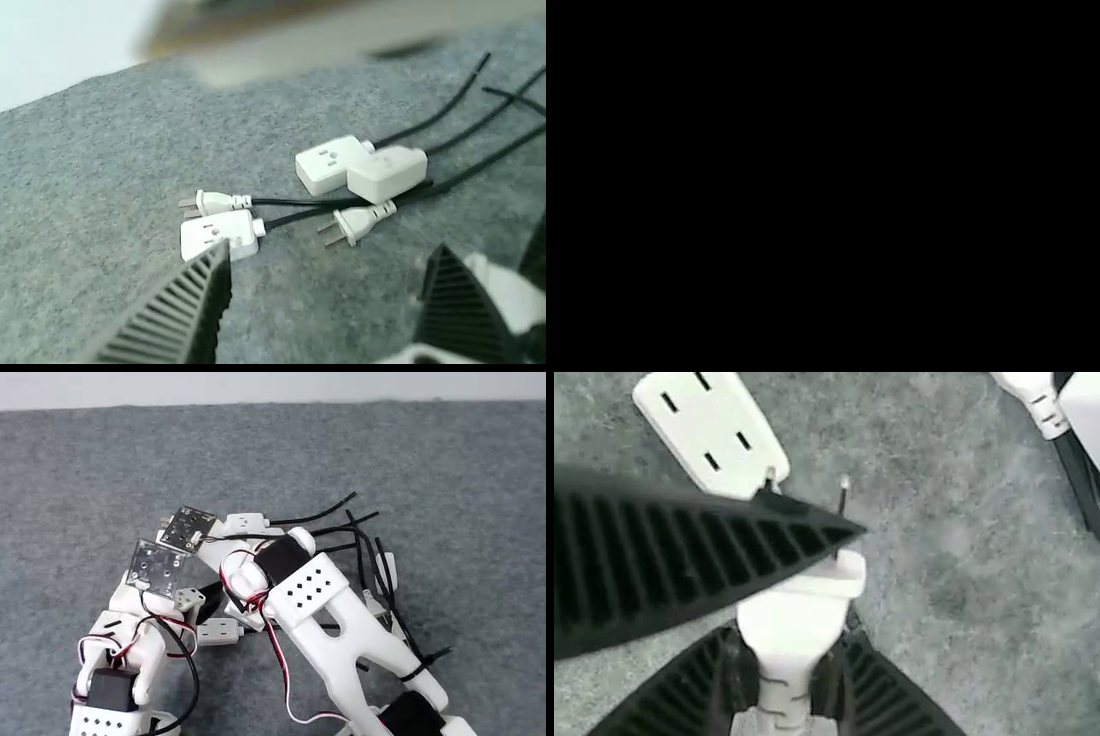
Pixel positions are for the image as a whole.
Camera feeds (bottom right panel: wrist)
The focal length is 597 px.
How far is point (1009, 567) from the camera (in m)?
0.227
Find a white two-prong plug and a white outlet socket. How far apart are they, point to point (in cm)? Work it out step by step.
White two-prong plug: at (786, 632), depth ~ 12.2 cm
White outlet socket: at (709, 420), depth ~ 18.5 cm
Offset in the image plane ~ 6.3 cm
Depth offset = 18.5 - 12.2 = 6.3 cm
Straight-line distance = sqrt(offset in the image plane**2 + depth offset**2) = sqrt(6.3**2 + 6.3**2) = 8.9 cm
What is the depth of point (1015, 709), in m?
0.242
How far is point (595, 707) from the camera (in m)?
0.228
